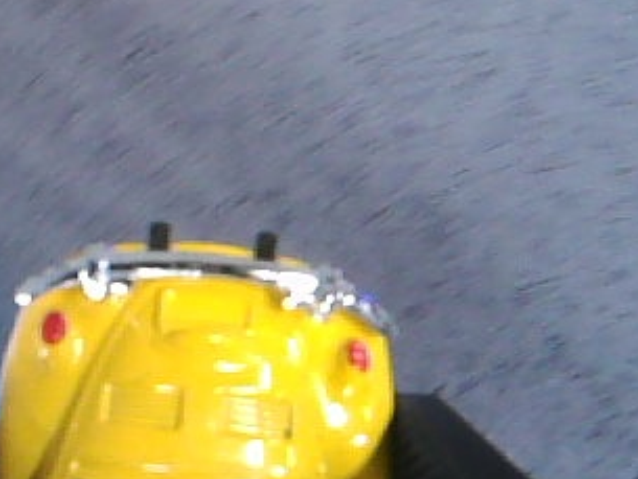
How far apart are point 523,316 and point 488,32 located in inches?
3.95

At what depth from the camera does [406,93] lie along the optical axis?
36.8 cm

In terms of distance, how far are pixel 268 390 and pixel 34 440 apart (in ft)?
0.08

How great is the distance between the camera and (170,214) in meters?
0.38

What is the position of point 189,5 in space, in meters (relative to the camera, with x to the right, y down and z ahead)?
(-0.050, -0.091, 0.391)

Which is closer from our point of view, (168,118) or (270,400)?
(270,400)

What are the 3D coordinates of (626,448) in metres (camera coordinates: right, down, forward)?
(0.094, 0.065, 0.333)

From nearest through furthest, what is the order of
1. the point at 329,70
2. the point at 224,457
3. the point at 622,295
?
the point at 224,457 < the point at 622,295 < the point at 329,70

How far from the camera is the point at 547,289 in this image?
0.35 metres

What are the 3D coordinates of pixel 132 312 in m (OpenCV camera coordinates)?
(-0.019, 0.008, 0.105)

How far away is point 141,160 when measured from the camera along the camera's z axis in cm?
38.4

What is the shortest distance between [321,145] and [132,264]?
0.869 feet

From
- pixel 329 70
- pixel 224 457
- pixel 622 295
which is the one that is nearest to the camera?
pixel 224 457

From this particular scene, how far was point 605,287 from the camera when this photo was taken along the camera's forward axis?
0.34 m

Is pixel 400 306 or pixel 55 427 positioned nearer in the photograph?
pixel 55 427

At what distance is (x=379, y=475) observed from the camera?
0.12m

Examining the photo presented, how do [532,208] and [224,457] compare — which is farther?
[532,208]

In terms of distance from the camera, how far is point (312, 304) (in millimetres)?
110

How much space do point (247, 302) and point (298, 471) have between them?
18 millimetres

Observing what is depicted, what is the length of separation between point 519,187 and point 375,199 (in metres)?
0.05

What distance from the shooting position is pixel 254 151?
0.38 meters

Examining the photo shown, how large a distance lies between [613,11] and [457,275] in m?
0.10

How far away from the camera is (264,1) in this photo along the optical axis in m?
0.39
